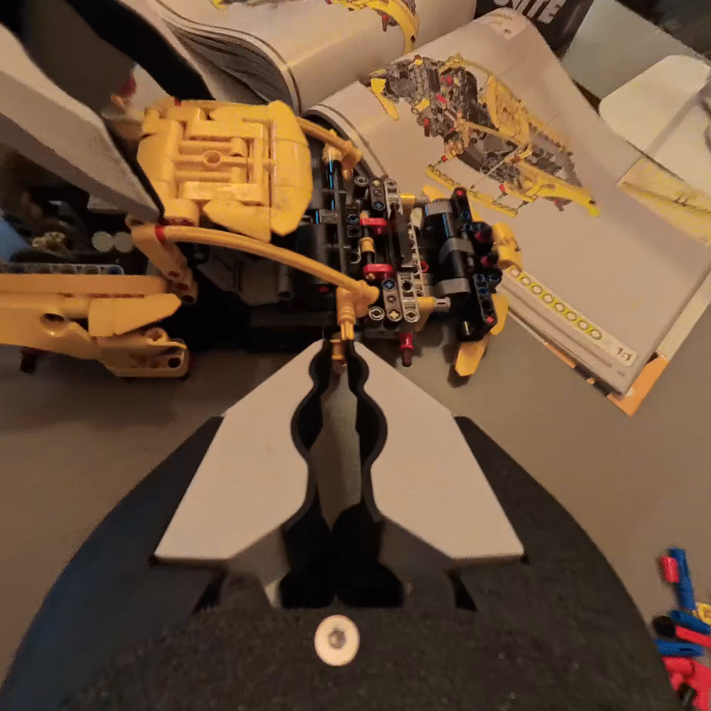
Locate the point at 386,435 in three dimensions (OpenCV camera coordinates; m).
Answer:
(0.007, 0.020, 0.088)

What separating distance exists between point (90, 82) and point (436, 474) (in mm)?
200

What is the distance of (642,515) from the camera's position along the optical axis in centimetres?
17.3

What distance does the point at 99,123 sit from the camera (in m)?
0.11

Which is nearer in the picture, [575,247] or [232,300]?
[232,300]

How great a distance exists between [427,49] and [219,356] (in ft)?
0.83

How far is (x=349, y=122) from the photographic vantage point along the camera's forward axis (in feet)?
0.74

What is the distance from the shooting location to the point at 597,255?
0.24 meters

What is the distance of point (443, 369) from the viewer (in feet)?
0.63

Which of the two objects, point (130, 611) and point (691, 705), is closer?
point (130, 611)

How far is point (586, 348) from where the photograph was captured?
8.29 inches

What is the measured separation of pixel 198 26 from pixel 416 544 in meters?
0.35

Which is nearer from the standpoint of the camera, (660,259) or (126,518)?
(126,518)

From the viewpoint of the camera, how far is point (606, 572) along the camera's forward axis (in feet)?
0.20

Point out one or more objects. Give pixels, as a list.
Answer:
- small yellow connector (339, 347)

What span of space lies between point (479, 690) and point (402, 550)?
25 millimetres

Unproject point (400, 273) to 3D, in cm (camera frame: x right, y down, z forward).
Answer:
(2.0, -3.7, 17.6)

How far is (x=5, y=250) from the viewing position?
183mm
